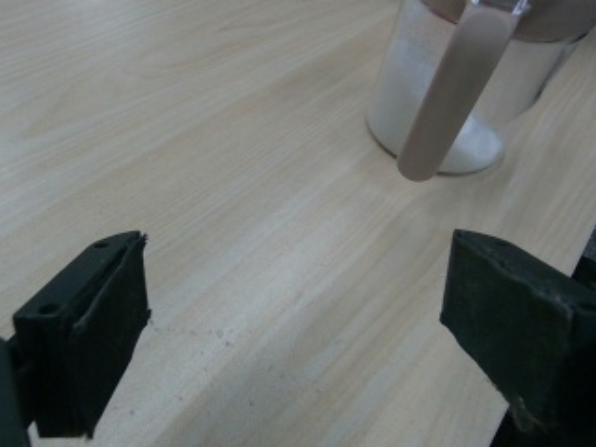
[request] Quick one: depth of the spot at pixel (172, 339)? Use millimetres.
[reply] The spot at pixel (172, 339) sits 146 mm from the camera.
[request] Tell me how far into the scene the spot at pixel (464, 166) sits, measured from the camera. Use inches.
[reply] Measured from the camera, the spot at pixel (464, 166) is 8.6 in away.
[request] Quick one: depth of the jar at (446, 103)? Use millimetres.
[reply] The depth of the jar at (446, 103) is 158 mm.
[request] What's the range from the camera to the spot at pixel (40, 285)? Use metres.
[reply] Measured from the camera, the spot at pixel (40, 285) is 0.150 m away.
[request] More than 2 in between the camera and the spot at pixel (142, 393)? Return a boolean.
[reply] true
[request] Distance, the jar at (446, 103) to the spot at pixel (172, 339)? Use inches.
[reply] Going straight from the jar at (446, 103) to the spot at pixel (172, 339) covers 5.4 in.
